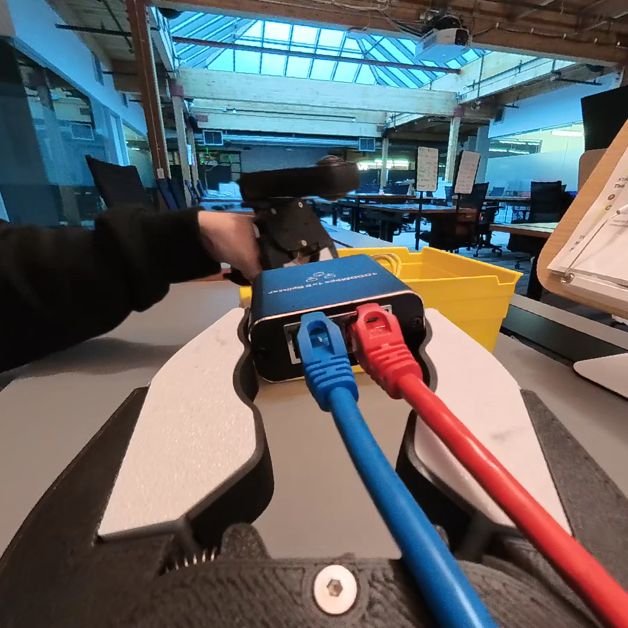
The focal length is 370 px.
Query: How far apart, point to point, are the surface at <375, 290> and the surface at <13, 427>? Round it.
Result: 34 centimeters.
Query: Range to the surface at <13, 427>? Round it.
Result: 31 centimeters.
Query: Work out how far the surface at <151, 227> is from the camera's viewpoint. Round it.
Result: 38 centimeters.
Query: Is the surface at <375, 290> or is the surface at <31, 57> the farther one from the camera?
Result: The surface at <31, 57>.
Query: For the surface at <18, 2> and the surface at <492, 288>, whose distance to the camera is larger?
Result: The surface at <18, 2>.
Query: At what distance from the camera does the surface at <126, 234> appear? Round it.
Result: 37 centimeters.
